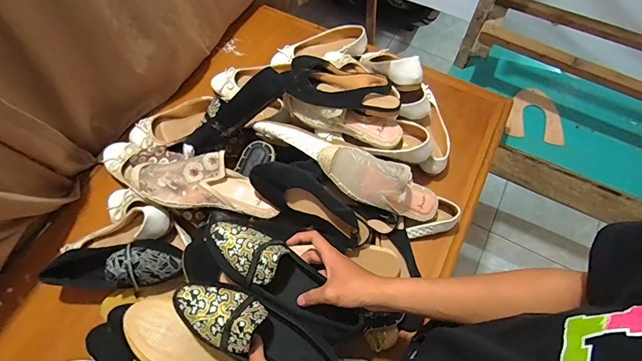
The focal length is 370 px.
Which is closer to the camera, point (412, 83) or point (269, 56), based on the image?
point (412, 83)

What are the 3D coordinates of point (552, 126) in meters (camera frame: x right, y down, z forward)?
(0.642, -0.151, 0.982)

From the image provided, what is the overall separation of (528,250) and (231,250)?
129.3cm

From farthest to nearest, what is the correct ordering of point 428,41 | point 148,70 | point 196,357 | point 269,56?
point 428,41 → point 269,56 → point 148,70 → point 196,357

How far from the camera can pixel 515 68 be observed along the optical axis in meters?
1.069

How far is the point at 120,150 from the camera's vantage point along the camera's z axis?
799 mm

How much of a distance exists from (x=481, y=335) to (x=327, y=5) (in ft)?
6.107

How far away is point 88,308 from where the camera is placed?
0.710 m

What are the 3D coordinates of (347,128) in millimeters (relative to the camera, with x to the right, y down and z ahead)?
(54, -103, 727)

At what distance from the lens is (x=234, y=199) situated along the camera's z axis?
66.8 centimetres

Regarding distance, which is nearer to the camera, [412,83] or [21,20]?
[21,20]

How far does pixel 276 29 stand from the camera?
98.7cm

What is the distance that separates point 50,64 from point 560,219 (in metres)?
1.691

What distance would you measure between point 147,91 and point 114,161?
17.5cm

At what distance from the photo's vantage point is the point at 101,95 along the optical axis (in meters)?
0.788

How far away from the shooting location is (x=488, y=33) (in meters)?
0.875

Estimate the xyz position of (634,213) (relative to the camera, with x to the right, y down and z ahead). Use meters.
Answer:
(1.078, 0.115, 1.217)

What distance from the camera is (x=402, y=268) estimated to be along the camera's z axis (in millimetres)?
694

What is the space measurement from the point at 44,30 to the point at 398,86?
0.627m

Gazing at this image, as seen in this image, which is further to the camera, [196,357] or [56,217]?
[56,217]

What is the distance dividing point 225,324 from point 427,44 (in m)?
1.840

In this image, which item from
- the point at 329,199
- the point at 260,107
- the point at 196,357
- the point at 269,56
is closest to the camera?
the point at 196,357

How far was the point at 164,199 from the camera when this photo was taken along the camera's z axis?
0.660 metres
